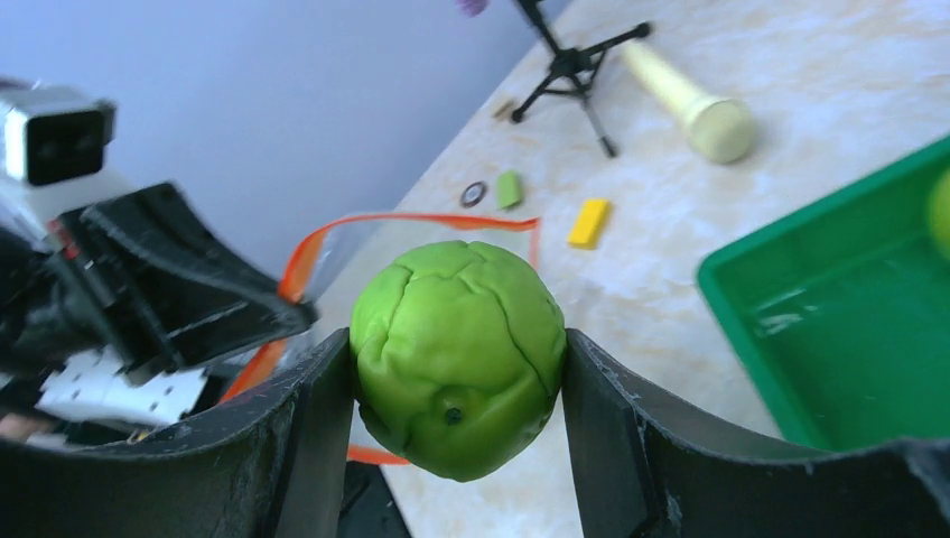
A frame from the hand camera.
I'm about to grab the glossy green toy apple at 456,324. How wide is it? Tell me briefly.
The true width of the glossy green toy apple at 456,324 is 52 mm.

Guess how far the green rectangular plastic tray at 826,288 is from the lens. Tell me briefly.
In camera coordinates, the green rectangular plastic tray at 826,288 has a depth of 315 mm.

